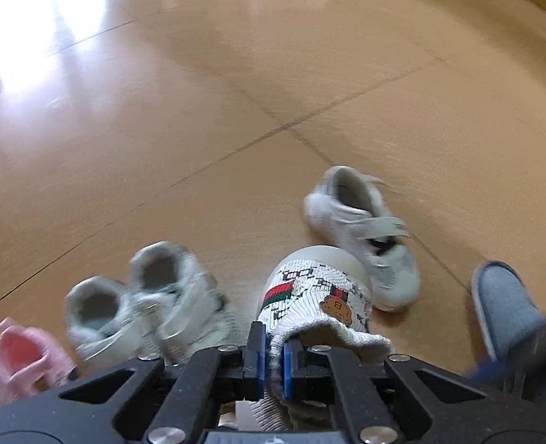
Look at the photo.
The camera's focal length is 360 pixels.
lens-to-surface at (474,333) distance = 13.8 inches
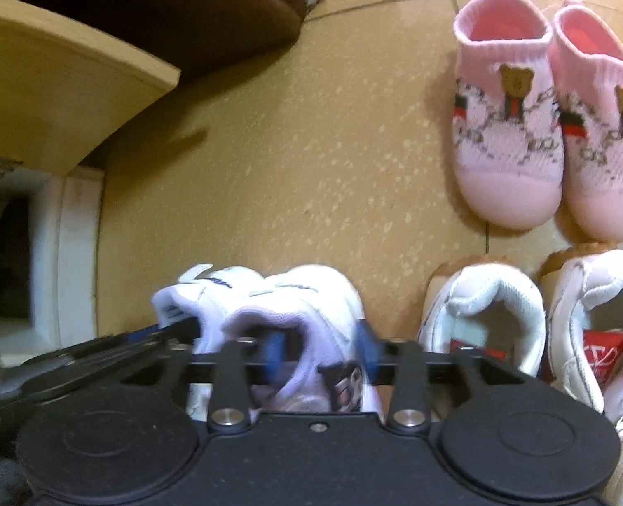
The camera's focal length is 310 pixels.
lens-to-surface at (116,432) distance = 1.8 inches
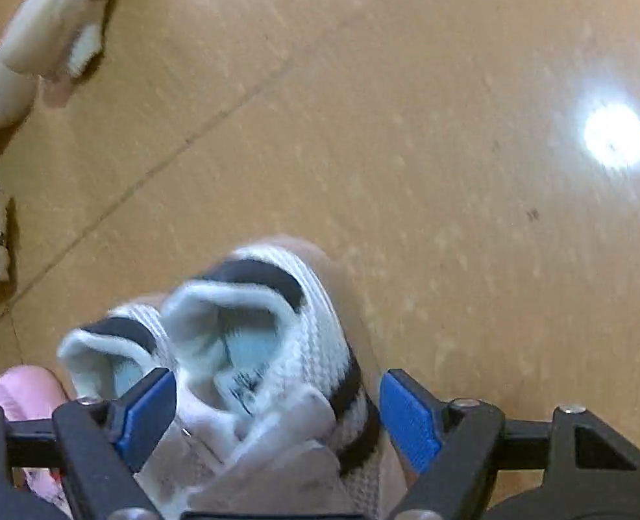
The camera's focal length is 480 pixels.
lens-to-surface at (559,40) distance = 6.7 inches
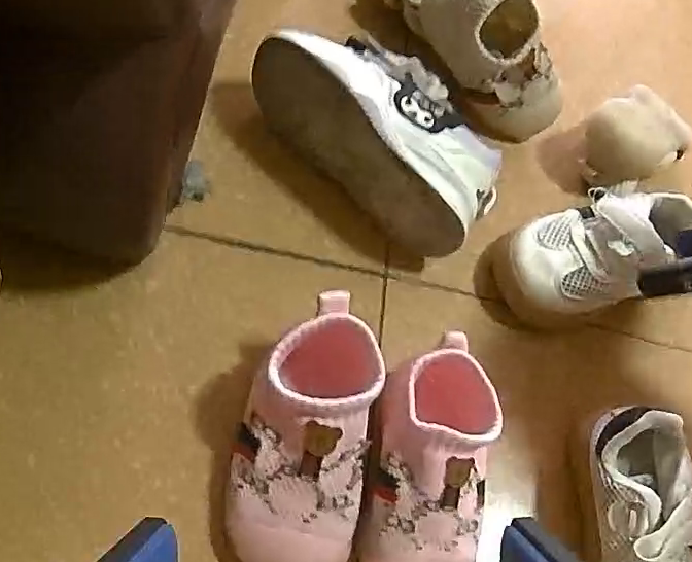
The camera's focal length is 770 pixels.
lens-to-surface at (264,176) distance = 19.0 inches
